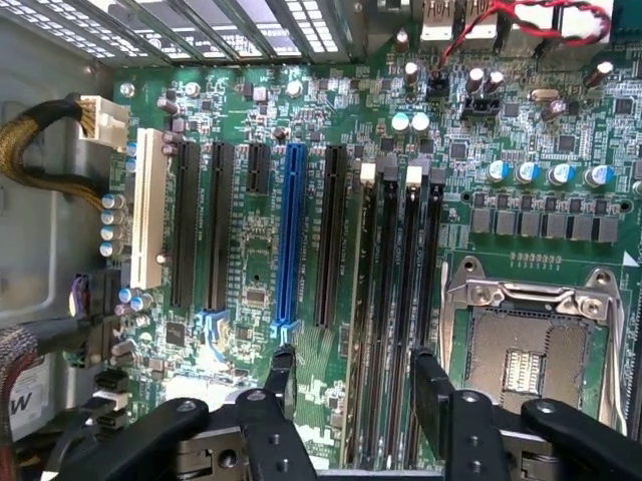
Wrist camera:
So how far away from us is the empty CPU socket at 523,347 in this picture?
a: 43 mm
b: 180 mm
c: 88 mm
d: 369 mm
b
What's the depth to the ram at 355,321?
a: 49 mm
b: 119 mm
c: 76 mm
d: 186 mm
d
Estimate the camera's range to the surface at 389,72.
a: 334 mm
b: 583 mm
c: 191 mm
d: 1017 mm
c
